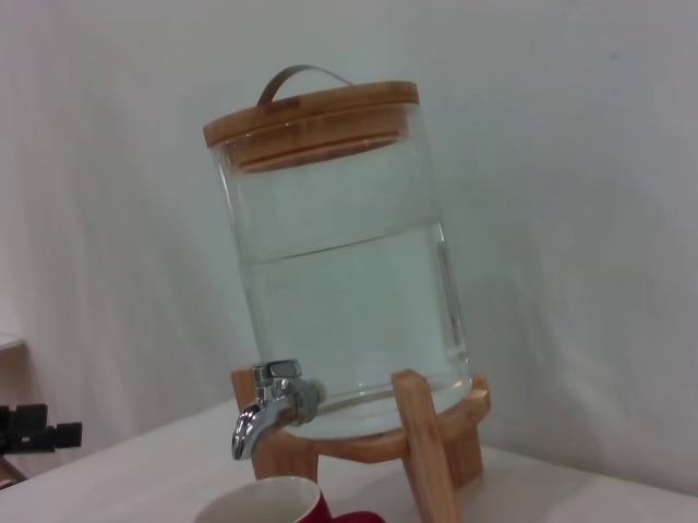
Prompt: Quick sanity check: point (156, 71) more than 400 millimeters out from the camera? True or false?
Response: True

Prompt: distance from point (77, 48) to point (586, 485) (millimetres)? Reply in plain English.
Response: Close to 1087 millimeters.

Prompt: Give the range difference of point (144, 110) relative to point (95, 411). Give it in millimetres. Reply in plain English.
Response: I'd say -632 millimeters.

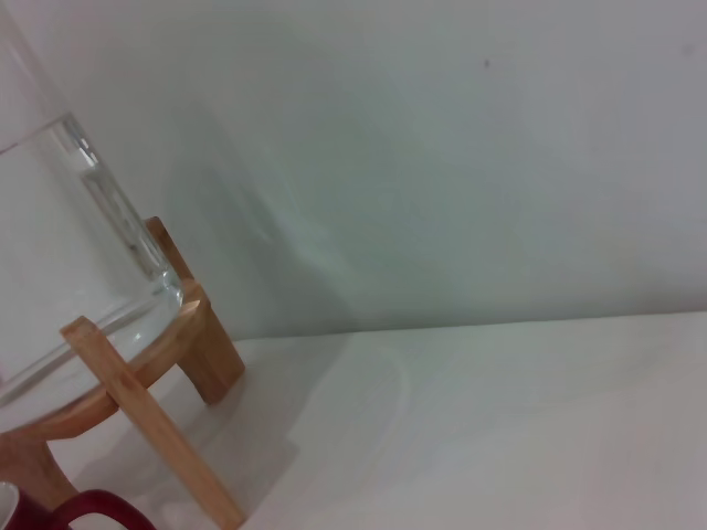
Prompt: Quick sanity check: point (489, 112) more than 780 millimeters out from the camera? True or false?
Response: False

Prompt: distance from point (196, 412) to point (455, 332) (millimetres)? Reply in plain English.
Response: Close to 211 millimeters.

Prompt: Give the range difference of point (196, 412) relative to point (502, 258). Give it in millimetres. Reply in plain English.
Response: I'd say 93 millimeters.

